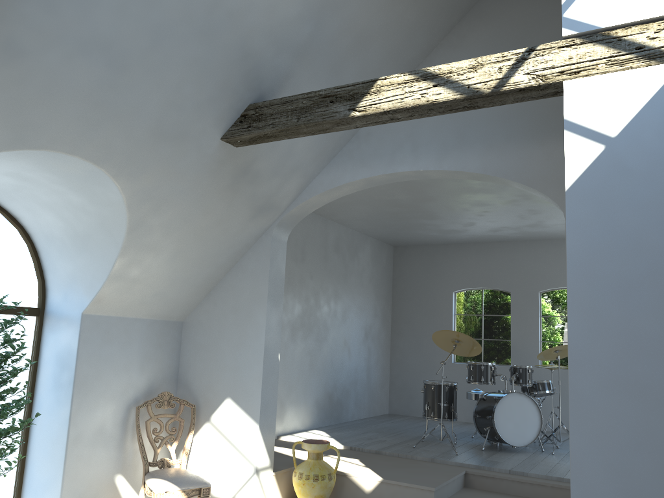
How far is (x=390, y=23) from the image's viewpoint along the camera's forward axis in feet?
14.2

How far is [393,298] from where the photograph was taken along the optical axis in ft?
33.7

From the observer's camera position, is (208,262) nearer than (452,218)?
Yes

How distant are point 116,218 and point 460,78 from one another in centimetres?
266

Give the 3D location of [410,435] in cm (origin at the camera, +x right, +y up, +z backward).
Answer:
(105, -247, -763)

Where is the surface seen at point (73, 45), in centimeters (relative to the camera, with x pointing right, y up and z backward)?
(-138, 108, -307)

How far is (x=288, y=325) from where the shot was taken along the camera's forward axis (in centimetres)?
738

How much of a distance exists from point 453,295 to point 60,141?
7.46 metres

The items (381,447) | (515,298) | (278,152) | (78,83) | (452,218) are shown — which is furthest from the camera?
(515,298)

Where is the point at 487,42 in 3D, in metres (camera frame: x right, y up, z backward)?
(1.25, 1.67, -4.64)

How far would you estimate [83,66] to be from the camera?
3.19 metres

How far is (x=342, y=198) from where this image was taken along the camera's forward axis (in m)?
7.13

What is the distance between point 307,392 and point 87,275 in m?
3.83

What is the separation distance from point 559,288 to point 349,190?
517cm

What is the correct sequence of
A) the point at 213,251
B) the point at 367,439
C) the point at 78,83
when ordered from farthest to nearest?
the point at 367,439, the point at 213,251, the point at 78,83

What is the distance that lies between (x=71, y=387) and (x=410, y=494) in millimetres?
3024

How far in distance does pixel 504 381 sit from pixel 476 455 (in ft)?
9.62

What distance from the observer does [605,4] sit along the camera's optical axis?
298cm

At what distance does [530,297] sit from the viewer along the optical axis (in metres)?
9.12

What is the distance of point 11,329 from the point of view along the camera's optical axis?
477 cm

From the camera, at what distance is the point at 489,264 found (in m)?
9.53

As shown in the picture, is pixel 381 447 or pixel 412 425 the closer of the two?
pixel 381 447

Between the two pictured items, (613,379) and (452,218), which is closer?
(613,379)
